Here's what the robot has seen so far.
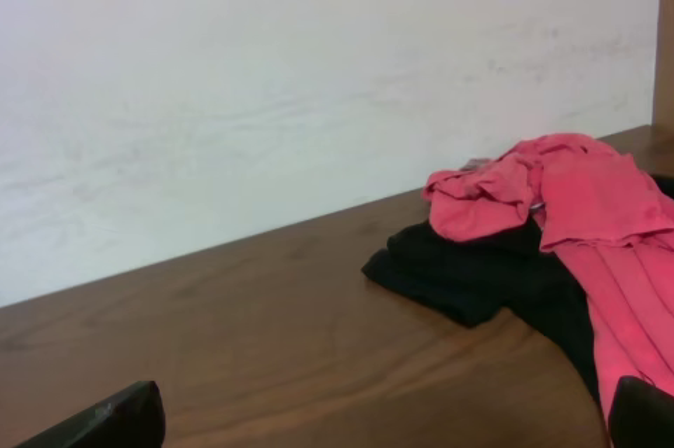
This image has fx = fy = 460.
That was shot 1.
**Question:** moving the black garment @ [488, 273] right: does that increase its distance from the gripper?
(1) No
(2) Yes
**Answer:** (2) Yes

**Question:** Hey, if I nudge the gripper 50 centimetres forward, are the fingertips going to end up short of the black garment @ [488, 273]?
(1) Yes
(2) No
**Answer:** (2) No

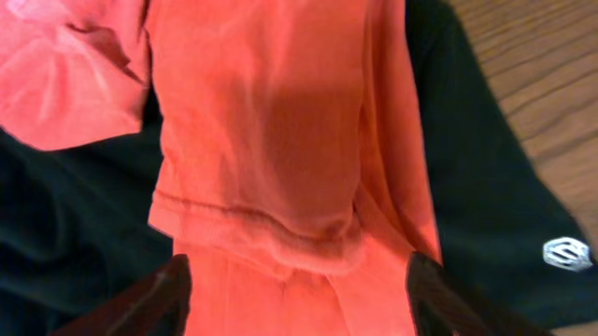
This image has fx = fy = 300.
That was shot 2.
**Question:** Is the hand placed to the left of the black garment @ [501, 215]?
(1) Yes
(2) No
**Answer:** (1) Yes

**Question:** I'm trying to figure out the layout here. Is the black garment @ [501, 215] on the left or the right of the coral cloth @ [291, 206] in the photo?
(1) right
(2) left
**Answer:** (1) right

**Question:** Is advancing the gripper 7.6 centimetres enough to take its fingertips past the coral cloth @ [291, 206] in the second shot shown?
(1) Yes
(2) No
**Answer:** (1) Yes

